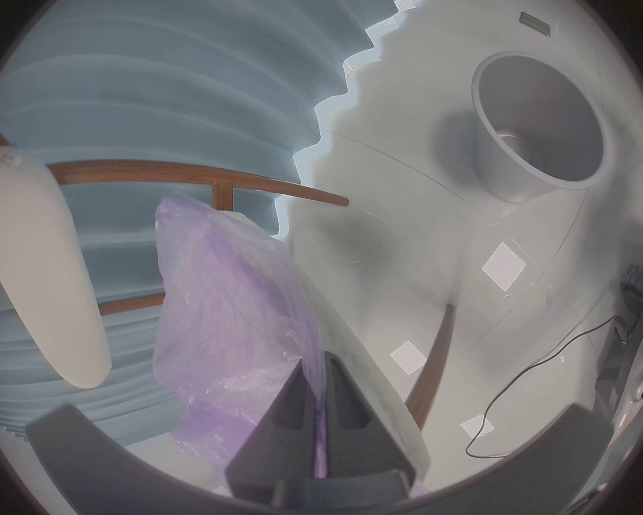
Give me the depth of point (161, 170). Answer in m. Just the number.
0.158

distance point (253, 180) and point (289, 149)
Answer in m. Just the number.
0.360

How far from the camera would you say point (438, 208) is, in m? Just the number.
0.409

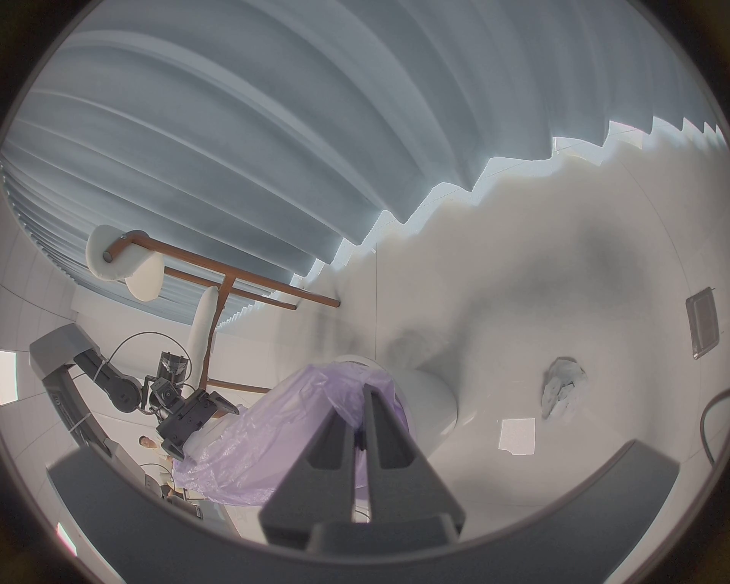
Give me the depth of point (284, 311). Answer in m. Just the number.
1.046

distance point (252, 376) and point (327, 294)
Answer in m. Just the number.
0.855

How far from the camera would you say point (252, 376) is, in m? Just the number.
1.126

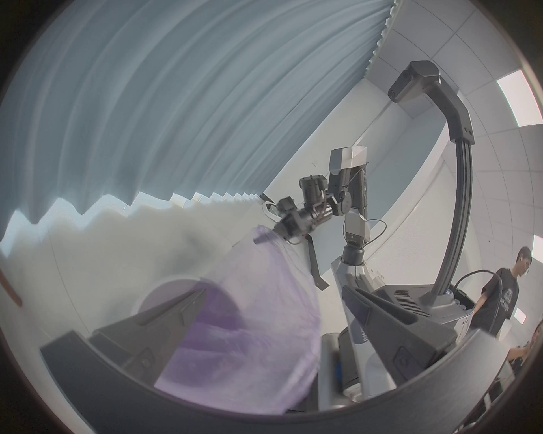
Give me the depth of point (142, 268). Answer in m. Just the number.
0.393

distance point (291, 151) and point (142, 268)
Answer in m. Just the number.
1.925

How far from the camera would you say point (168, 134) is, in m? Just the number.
0.475

